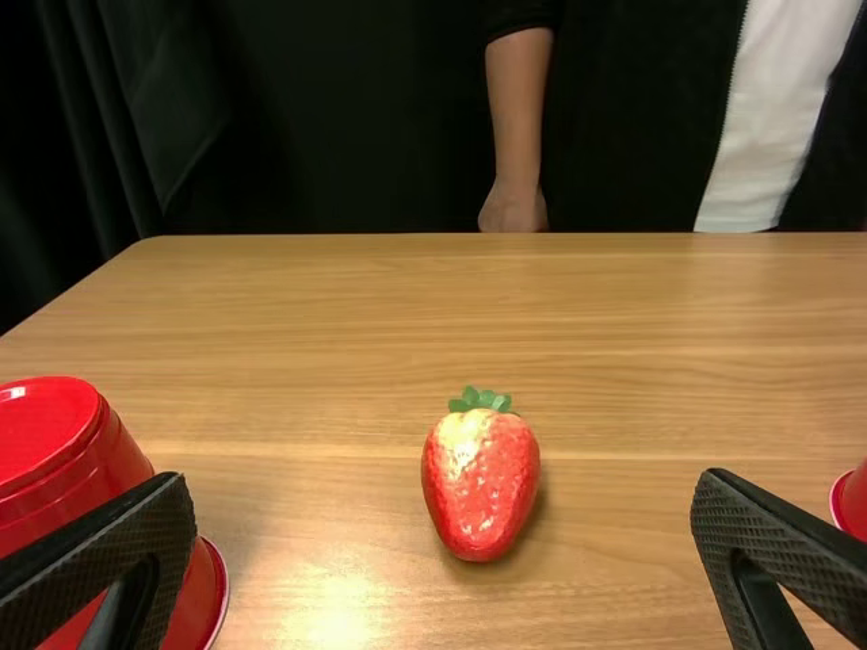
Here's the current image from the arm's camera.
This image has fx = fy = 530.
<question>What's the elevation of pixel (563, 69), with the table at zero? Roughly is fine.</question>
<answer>Its height is 17 cm.</answer>
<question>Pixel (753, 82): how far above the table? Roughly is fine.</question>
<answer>Its height is 15 cm.</answer>
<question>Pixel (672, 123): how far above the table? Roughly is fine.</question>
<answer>Its height is 11 cm.</answer>
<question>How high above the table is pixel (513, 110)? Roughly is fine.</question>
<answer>Its height is 12 cm.</answer>
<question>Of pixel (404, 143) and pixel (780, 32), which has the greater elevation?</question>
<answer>Pixel (780, 32) is higher.</answer>
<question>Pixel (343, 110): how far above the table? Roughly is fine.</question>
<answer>Its height is 13 cm.</answer>
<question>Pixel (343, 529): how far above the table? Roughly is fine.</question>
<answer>Its height is 0 cm.</answer>
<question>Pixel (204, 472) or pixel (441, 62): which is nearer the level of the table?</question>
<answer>It's pixel (204, 472).</answer>
